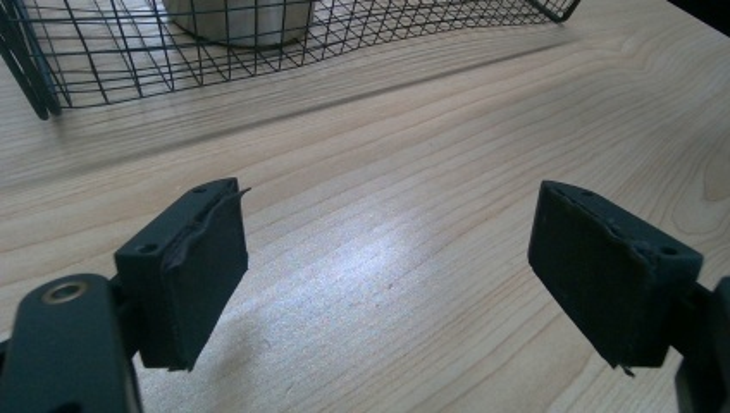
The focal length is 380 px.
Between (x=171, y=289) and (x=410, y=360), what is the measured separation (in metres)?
0.088

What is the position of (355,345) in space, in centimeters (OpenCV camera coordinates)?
(-0.3, 4.8, 12.9)

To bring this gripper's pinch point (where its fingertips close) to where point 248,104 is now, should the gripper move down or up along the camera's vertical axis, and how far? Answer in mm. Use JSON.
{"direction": "up", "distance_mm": 46}

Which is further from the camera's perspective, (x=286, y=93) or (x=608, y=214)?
(x=286, y=93)

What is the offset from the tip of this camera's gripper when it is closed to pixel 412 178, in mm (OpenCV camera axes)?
(18, -9, 71)

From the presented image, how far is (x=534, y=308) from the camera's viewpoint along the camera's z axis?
5.96 inches

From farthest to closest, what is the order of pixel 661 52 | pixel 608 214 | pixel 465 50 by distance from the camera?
pixel 661 52, pixel 465 50, pixel 608 214

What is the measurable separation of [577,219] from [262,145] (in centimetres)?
13.3

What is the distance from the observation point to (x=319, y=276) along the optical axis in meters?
0.141

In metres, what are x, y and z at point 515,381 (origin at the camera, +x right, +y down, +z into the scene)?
(0.054, 0.062, 0.133)

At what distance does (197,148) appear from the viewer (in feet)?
0.535

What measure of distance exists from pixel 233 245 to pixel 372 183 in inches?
3.40

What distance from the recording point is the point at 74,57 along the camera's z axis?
0.178 m

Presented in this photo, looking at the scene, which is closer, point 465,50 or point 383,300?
point 383,300

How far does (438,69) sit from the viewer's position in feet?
0.782

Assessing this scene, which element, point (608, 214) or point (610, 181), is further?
point (610, 181)

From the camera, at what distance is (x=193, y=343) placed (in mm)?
78

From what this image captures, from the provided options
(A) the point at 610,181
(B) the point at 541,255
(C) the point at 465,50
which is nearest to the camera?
(B) the point at 541,255

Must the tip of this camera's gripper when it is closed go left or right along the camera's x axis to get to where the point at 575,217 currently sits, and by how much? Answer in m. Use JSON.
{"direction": "right", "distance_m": 0.043}

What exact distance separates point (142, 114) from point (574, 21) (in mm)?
351

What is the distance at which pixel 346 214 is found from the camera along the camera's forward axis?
0.160 metres

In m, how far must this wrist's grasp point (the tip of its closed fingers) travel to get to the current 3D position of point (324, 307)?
0.053

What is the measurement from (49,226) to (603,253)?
0.555 ft

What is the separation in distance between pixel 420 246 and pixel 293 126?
85 millimetres

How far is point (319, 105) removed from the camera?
195mm

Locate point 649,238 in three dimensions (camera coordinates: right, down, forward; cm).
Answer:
(5.4, 0.6, 7.0)

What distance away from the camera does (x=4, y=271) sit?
12.0 centimetres
